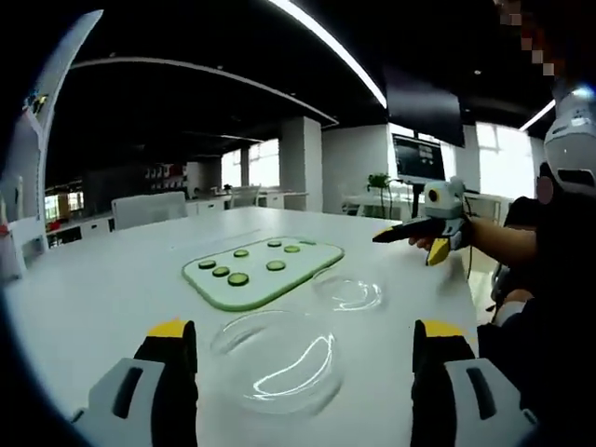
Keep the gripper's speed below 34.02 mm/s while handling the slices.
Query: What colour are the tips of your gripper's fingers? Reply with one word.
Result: Yellow
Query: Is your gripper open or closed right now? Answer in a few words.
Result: It is open.
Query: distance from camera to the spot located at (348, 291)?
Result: Around 25.6 centimetres.
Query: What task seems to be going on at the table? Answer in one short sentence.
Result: Round green slices seem to be getting moved between a board and clear dishes.
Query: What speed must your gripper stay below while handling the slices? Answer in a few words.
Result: 34.02 mm/s
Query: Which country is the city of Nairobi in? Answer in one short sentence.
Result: Nairobi is in Kenya.
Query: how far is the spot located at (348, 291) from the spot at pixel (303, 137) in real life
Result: They're about 453.8 centimetres apart.
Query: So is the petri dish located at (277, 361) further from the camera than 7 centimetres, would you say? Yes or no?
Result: Yes.
